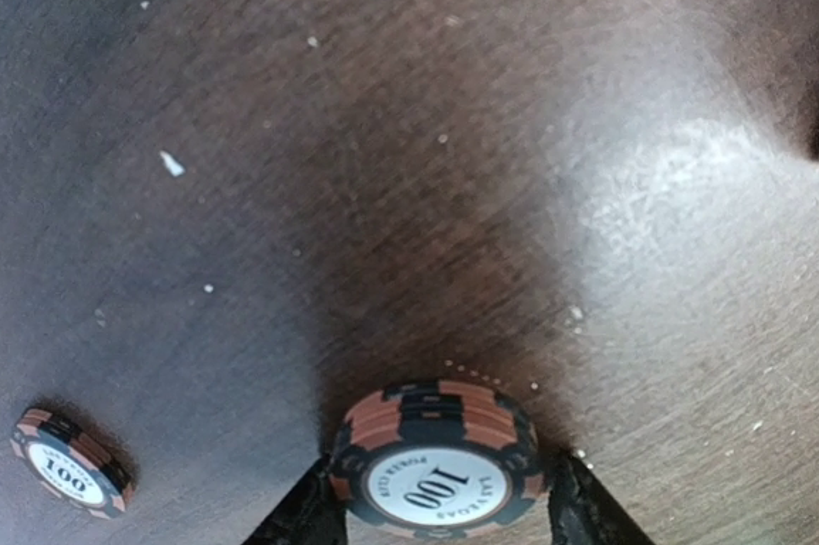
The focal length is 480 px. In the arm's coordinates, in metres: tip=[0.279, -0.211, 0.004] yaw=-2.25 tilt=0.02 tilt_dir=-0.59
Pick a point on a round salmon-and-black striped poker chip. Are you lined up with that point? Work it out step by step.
Round salmon-and-black striped poker chip: at (437, 464)
Spot straight below the gripper: (447, 482)
Gap right in the image ≈ -0.001 m
Gap up in the image ≈ 0.019 m
Image right, in the arm's axes = (cos(yaw), sin(yaw)) = (cos(-2.25), sin(-2.25)) = (-0.628, -0.778)
Image up, in the arm's axes = (-sin(yaw), cos(yaw)) = (0.778, -0.628)
Move = gap right × image right + gap up × image up = -0.001 × (-0.628, -0.778) + 0.019 × (0.778, -0.628) = (0.015, -0.011) m
Goal = tip + move = (0.279, -0.211) + (0.015, -0.011) = (0.294, -0.222) m
Length of the move = √(0.015² + (-0.011)²) = 0.019 m
Lined up (within 0.02 m)? 0.019 < 0.02, so yes
